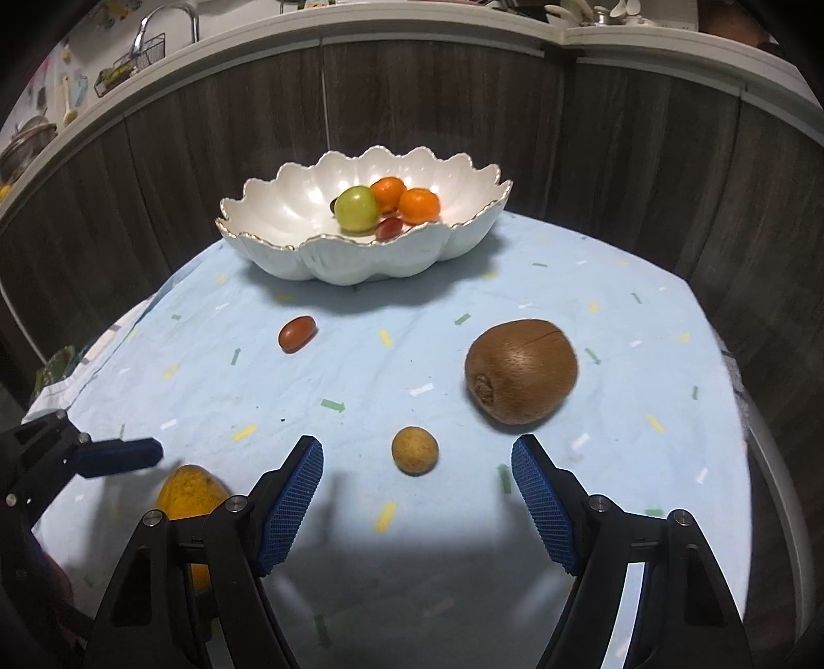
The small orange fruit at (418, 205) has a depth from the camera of 29.5 cm.
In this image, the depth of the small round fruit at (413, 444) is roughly 14.1 cm.
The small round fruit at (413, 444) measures 2.3 cm across.
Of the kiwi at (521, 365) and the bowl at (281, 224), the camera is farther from the bowl.
